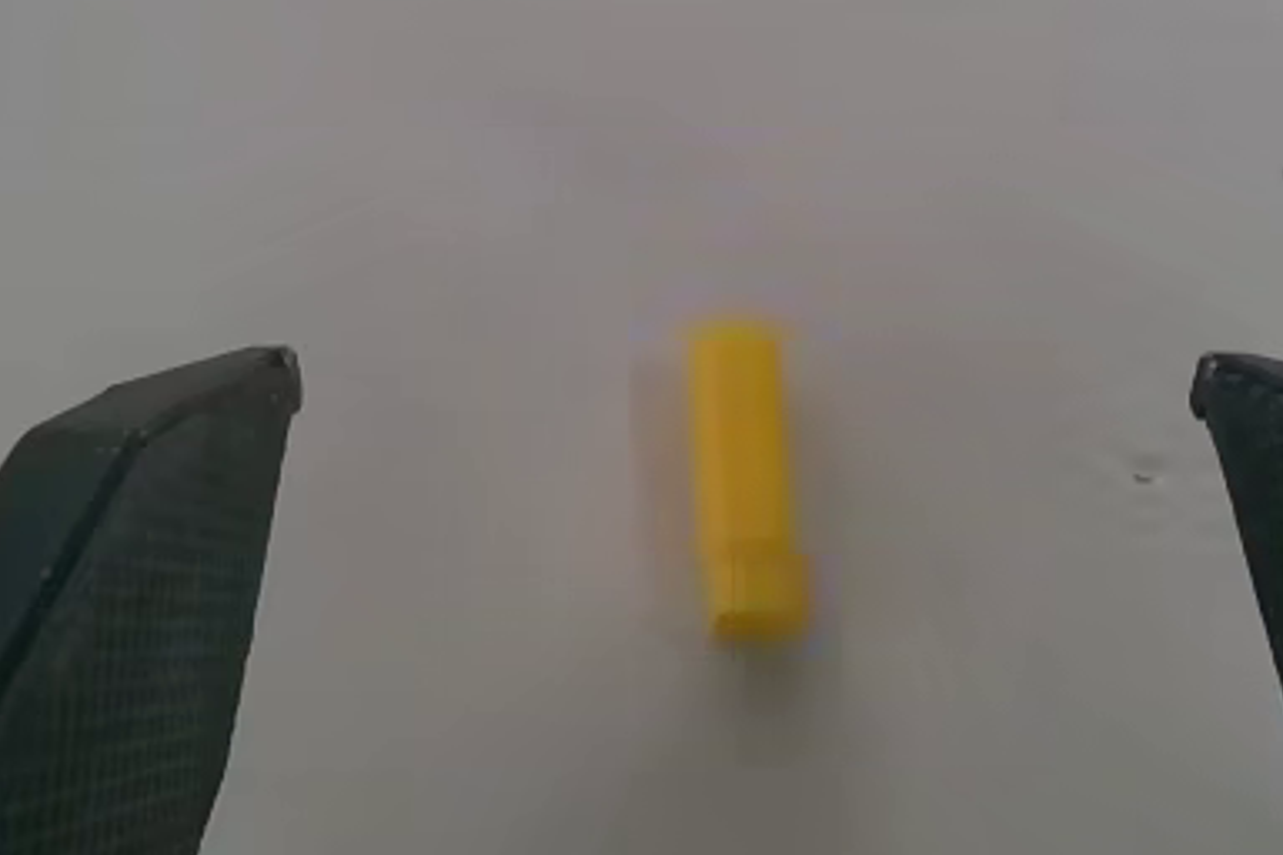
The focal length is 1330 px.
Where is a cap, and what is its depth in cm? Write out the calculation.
Location: (743, 482)
Endpoints: (724, 323), (763, 642)
Span in pixels = √((763 - 724)² + (642 - 323)²) = 321 px
Physical span ≈ 3.4 cm
Distance from the camera = focal length × physical span / span in pixels = 1330 × 3.4 / 321 = 14.1 cm
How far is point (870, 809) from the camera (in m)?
0.121
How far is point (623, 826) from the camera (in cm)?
11.8
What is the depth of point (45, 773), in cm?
6.1
